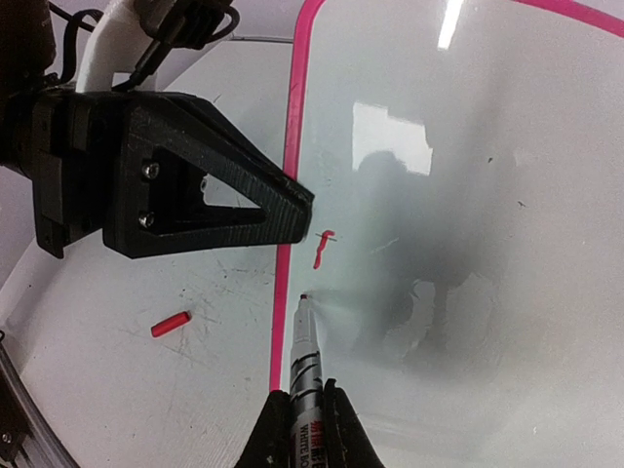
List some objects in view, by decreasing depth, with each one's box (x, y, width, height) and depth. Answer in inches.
red marker cap: [151, 311, 40, 27], 12.0 in
whiteboard with pink border: [271, 0, 353, 467], 4.4 in

